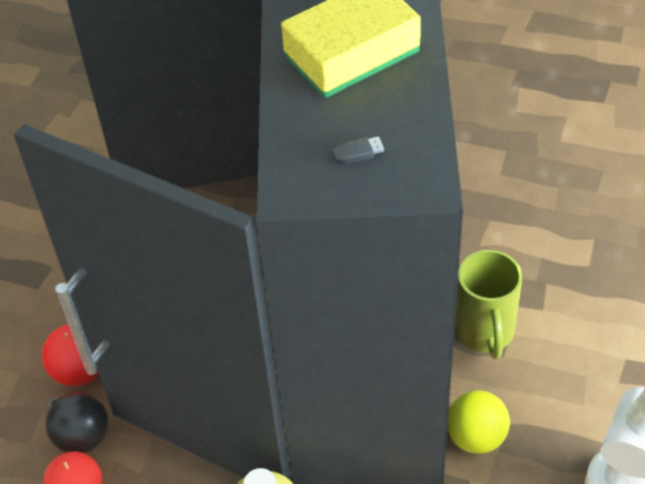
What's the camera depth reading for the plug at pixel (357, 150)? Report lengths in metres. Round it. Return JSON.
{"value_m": 1.0}
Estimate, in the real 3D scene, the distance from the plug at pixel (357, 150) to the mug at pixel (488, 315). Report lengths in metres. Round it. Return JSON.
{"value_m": 0.4}
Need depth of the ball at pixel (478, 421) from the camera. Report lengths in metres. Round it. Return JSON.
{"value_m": 1.3}
